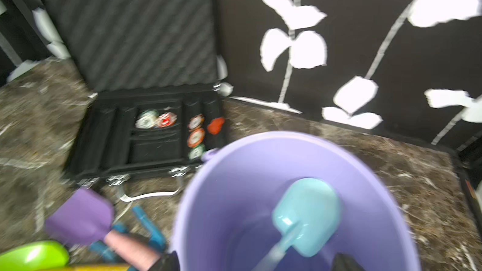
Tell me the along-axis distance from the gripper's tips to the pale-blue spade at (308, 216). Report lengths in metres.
I'd say 0.130 metres.
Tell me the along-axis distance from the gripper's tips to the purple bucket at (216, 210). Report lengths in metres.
I'd say 0.128 metres.
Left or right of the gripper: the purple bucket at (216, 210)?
The purple bucket at (216, 210)? left.
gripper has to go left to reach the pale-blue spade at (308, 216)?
no
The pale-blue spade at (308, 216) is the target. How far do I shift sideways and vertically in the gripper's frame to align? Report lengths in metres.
The gripper should go 0.068 metres to the right and 0.103 metres down.
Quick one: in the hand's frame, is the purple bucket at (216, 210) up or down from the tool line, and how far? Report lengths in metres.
The up/down offset of the purple bucket at (216, 210) from the tool axis, in the end effector's frame, is 0.092 metres down.
